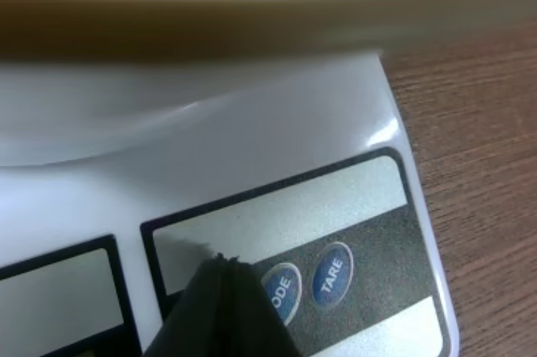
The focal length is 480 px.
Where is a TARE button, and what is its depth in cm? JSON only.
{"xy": [337, 265], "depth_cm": 10.9}
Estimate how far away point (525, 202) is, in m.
0.161
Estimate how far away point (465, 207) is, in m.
0.151
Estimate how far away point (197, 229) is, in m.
0.097
